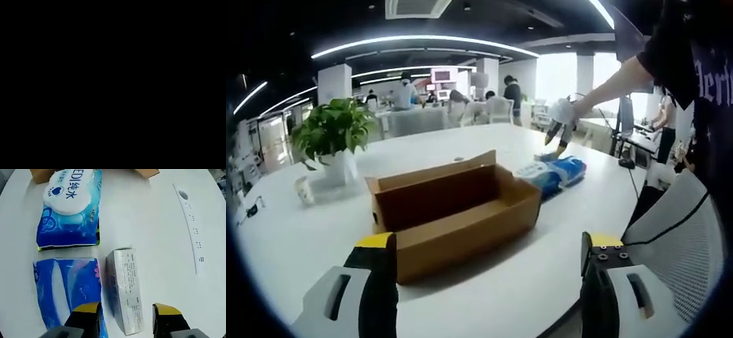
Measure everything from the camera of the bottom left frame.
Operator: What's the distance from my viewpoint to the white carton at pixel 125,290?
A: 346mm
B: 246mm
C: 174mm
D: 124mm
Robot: D
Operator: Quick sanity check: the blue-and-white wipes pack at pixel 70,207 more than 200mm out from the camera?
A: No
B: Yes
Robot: A
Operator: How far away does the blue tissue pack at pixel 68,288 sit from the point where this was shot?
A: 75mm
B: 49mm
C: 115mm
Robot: C
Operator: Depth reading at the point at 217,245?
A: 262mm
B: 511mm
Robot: A
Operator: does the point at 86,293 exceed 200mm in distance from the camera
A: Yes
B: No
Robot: B
